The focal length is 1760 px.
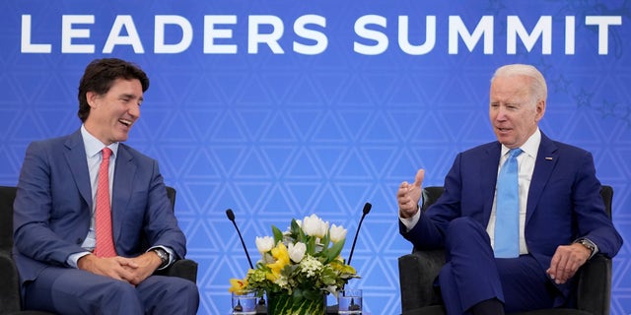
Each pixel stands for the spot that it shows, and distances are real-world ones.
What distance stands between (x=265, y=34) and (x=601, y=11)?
1861 mm

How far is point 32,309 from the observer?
6516 millimetres

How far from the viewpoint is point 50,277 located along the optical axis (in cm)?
649

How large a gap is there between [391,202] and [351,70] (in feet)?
2.51

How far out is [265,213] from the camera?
9.76 meters

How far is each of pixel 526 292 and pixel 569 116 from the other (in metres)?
3.20

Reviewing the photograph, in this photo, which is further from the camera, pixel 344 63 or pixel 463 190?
pixel 344 63

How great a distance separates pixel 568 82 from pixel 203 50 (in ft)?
6.65

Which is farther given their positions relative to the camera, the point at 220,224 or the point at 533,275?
the point at 220,224

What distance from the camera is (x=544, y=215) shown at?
7047 millimetres

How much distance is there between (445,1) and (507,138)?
2.49m

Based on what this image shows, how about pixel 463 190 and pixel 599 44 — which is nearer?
pixel 463 190

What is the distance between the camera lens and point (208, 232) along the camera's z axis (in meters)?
9.78

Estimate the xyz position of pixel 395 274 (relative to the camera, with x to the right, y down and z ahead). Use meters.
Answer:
(0.45, 0.65, 9.77)

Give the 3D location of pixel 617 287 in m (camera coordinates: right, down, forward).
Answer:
(1.66, 0.72, 9.65)

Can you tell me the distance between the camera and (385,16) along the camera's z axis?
31.8 ft

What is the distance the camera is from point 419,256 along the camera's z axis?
6828 millimetres

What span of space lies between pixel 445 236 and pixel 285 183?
2.74m

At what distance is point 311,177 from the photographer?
386 inches

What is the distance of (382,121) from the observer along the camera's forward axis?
9719mm

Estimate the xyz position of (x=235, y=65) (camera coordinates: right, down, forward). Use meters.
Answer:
(-0.45, -0.51, 9.78)
